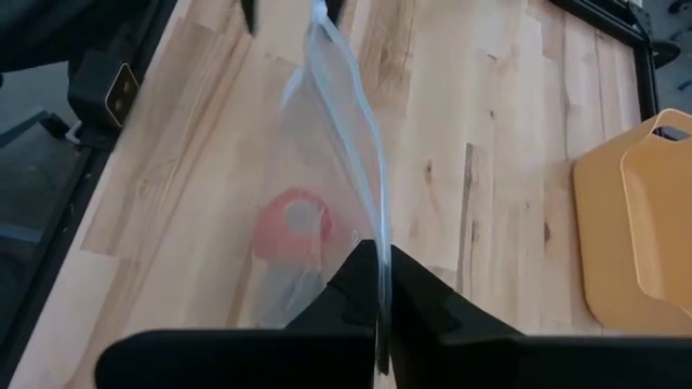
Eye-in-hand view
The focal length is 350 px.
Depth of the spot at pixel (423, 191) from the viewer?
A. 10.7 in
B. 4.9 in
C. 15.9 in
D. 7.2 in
C
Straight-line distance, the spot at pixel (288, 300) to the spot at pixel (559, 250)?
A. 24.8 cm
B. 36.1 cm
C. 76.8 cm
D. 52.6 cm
B
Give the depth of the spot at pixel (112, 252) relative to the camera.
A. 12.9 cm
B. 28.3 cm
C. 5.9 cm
B
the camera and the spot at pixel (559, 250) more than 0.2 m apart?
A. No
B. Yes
B
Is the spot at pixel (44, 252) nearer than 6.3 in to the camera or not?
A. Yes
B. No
B
